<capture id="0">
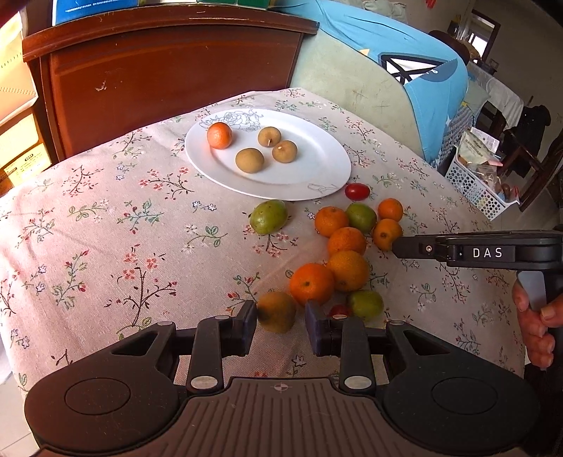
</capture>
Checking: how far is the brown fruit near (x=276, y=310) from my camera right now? The brown fruit near (x=276, y=310) sits about 16.2 centimetres away.
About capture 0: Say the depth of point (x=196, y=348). Looks like 7.7 centimetres.
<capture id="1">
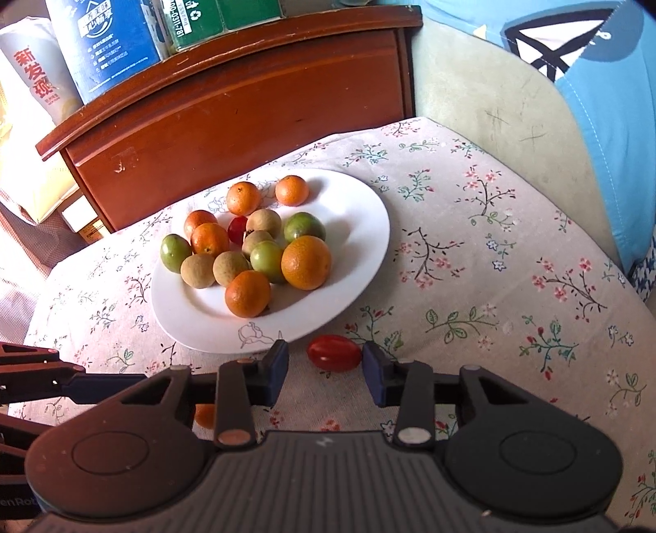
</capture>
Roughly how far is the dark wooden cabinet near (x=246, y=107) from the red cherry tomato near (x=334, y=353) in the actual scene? Roughly 28.8 centimetres in a straight line.
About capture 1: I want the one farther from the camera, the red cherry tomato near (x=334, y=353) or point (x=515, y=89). I'd go with point (x=515, y=89).
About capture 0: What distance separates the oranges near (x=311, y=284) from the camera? Looks like 18.1 centimetres.
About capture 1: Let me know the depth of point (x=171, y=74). Point (x=171, y=74) sits about 23.5 centimetres away.
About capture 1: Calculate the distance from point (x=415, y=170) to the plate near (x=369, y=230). Around 10.1 centimetres, point to point.
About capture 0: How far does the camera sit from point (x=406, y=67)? Looks like 33.2 centimetres.
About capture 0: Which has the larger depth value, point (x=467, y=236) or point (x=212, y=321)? I think point (x=467, y=236).
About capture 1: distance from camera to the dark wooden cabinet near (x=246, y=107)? Roughly 30.1 centimetres.
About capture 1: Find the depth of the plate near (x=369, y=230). The depth is 22.0 centimetres.
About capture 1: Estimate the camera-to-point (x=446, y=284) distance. About 18.2 centimetres from the camera.
